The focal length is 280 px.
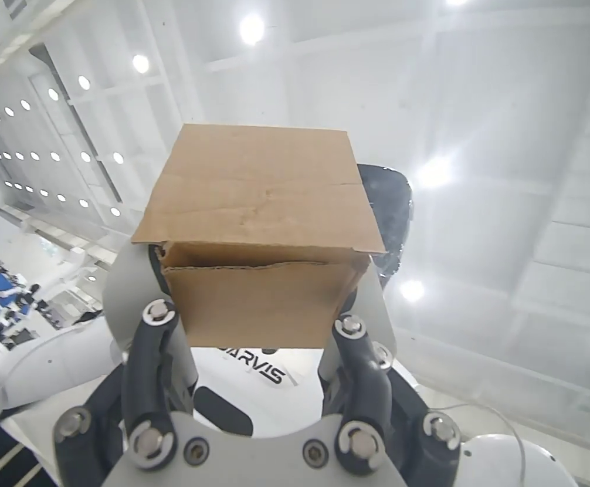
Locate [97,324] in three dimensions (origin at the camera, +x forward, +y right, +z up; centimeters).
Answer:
(38.4, -30.3, -12.4)

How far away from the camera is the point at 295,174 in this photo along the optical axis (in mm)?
113

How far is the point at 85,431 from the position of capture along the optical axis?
0.197ft

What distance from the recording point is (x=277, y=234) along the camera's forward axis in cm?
9.4

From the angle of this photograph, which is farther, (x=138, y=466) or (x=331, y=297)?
(x=331, y=297)

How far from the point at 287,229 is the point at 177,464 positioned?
2.78 inches

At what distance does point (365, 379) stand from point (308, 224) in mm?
51

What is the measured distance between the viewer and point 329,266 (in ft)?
0.328

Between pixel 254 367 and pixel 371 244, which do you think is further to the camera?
pixel 254 367

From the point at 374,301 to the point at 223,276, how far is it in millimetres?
55

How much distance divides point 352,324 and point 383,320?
1.5 cm

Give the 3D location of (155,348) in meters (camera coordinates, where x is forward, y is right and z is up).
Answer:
(0.074, -0.039, -0.030)

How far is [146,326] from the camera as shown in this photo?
0.253 ft

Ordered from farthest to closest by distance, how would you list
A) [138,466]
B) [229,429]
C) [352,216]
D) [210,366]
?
[210,366]
[229,429]
[352,216]
[138,466]

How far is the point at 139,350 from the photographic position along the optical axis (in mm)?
71

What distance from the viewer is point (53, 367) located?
33.4cm

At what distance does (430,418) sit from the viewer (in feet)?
0.248

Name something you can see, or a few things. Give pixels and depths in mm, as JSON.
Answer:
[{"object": "carton", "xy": [255, 254], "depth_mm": 95}]
